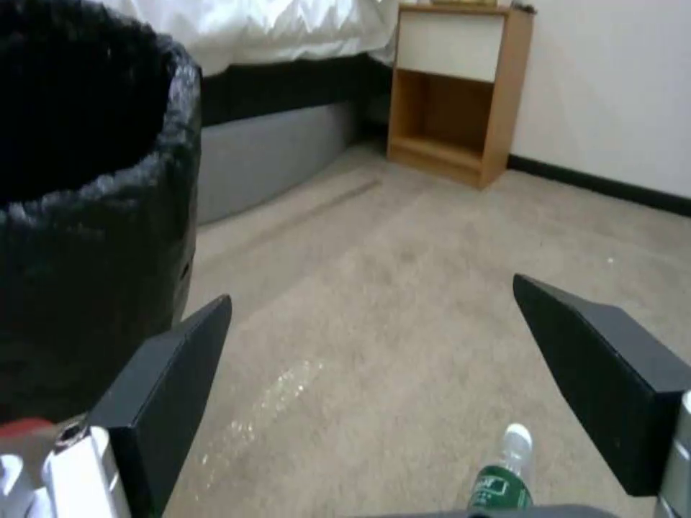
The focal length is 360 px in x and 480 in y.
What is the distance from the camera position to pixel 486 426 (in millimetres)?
498

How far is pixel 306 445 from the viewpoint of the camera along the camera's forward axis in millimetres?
459

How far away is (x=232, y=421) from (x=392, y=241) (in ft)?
1.82

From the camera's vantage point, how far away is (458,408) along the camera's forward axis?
1.703 ft

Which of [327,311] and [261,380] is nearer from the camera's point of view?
[261,380]

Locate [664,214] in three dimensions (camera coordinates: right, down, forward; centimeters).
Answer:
(106.6, -10.1, 117.4)

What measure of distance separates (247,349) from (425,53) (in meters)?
1.02

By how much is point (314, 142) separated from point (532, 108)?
2.827ft

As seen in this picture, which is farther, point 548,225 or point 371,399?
point 548,225

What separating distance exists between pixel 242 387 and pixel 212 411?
50mm

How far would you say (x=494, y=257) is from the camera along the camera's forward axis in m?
0.88

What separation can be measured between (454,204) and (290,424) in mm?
832

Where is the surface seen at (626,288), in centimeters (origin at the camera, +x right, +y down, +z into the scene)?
(64.6, 5.9, 80.7)

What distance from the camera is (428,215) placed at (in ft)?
3.45

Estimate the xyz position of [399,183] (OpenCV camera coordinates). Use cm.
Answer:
(19.0, -19.1, 125.7)

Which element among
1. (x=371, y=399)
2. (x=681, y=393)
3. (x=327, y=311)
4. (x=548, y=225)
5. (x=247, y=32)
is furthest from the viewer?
(x=548, y=225)

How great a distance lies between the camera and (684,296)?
793 mm

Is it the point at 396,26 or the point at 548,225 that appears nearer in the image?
the point at 548,225

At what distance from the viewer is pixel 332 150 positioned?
1361mm

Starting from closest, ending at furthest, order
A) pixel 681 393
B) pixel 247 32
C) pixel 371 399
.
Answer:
pixel 681 393, pixel 371 399, pixel 247 32

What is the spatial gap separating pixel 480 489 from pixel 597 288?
63.1 centimetres

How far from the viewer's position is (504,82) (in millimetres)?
1194

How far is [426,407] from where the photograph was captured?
0.52 metres
